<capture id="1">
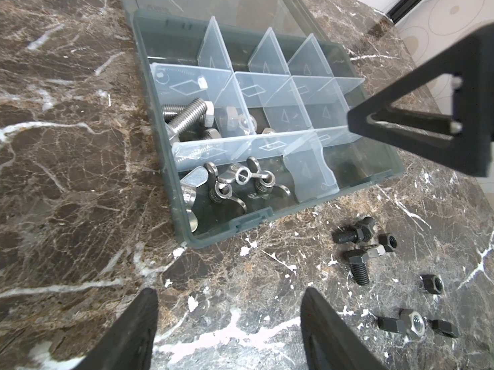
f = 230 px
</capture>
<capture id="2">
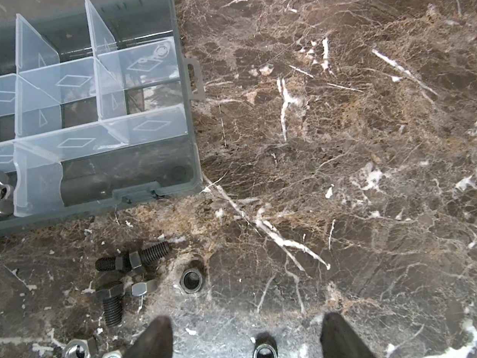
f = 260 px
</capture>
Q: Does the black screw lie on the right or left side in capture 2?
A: left
